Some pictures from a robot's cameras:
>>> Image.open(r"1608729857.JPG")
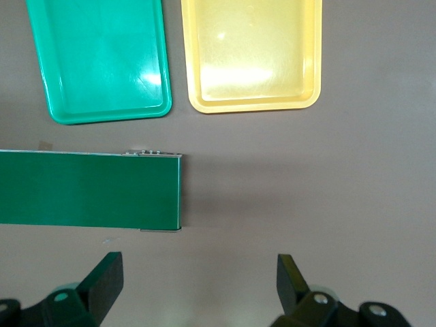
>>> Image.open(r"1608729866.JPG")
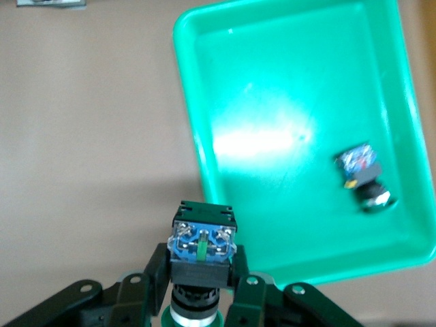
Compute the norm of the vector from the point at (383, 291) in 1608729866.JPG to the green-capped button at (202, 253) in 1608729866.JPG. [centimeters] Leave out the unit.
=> 29.5
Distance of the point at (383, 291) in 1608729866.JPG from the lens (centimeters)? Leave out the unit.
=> 31.7
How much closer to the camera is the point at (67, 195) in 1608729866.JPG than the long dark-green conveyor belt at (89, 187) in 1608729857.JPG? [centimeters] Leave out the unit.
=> 18.7
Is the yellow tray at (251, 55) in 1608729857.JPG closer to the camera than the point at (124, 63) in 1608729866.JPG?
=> no
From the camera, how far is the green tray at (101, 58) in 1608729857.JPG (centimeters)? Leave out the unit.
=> 53.4
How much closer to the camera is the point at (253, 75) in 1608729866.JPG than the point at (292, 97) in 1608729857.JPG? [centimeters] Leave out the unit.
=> 22.7
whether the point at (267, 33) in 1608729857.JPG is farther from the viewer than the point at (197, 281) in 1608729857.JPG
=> no
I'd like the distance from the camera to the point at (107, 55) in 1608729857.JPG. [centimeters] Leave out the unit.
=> 53.2
